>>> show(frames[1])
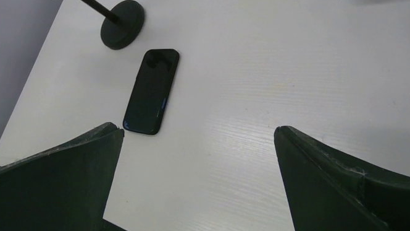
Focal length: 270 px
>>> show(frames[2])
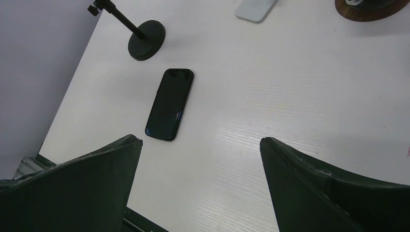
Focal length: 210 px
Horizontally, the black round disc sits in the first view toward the left.
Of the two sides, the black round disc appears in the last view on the left.
